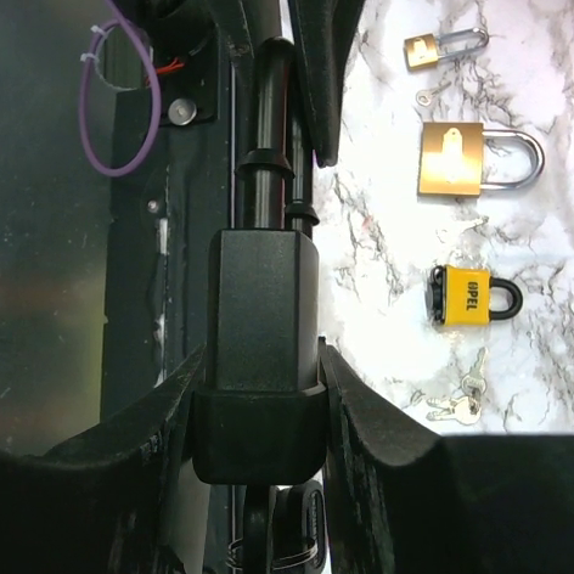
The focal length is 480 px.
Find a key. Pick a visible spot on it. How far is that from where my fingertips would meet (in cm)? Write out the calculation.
Where the fingertips would meet: at (268, 356), depth ≈ 14.9 cm
Key: at (463, 409), depth ≈ 37.6 cm
Forward = object depth - fingertip depth = 37.6 - 14.9 = 22.7 cm
Right of the fingertips ≈ 14.5 cm
Down from the fingertips ≈ 7.2 cm
Straight-line distance = sqrt(forward^2 + right^2 + down^2) = sqrt(22.7^2 + 14.5^2 + 7.2^2) = 27.9 cm
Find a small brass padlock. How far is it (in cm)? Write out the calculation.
Pixel: (423, 50)
Edges: (405, 55), (488, 38)
Size in pixels = sqrt((488 - 405)^2 + (55 - 38)^2) = 85 px
True size ≈ 7.7 cm
Distance = focal length * true size / size in pixels = 480 * 7.7 / 85 = 43.5 cm
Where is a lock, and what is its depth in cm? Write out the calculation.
Pixel: (459, 291)
Edges: (474, 270), (474, 324)
Size in pixels = 324 - 270 = 54 px
True size ≈ 4.1 cm
Distance = focal length * true size / size in pixels = 480 * 4.1 / 54 = 36.4 cm
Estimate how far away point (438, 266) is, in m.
0.382
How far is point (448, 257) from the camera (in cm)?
40.3
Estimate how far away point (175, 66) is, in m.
0.488
